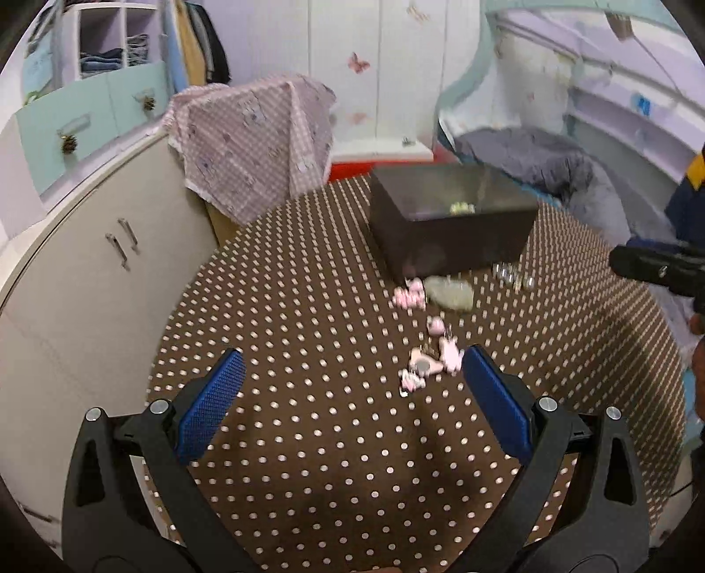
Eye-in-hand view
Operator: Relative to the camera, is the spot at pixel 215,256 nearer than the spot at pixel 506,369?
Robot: Nope.
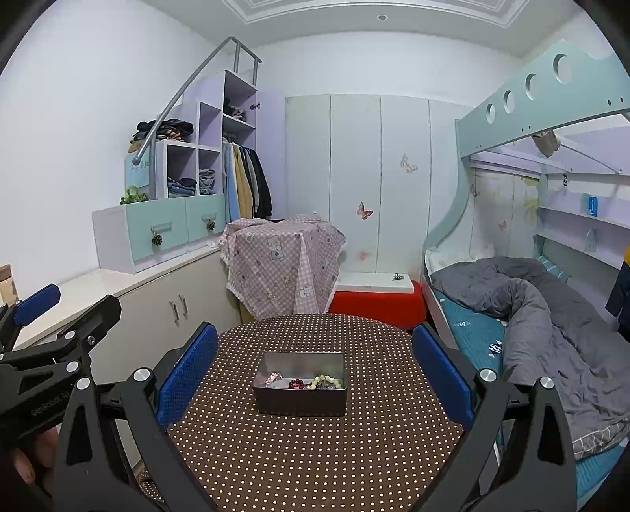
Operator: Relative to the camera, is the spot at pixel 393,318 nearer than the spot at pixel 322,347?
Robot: Nope.
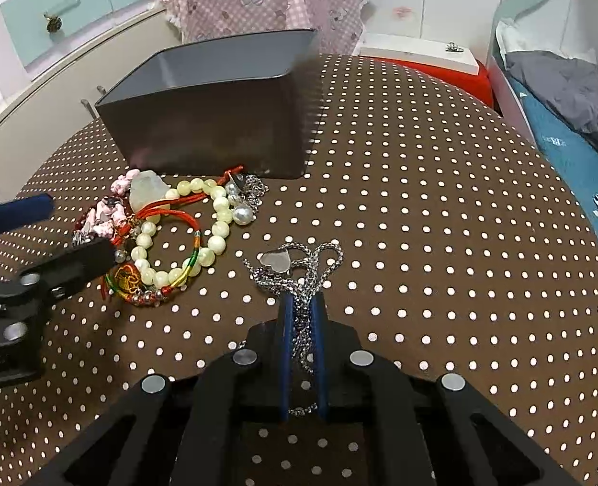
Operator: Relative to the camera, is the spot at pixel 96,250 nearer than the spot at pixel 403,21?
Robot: Yep.
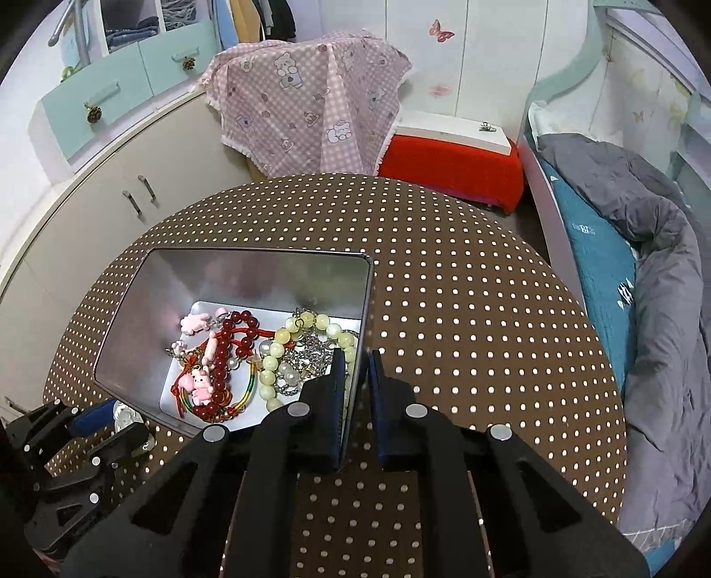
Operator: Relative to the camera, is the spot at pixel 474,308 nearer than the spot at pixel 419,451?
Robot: Nope.
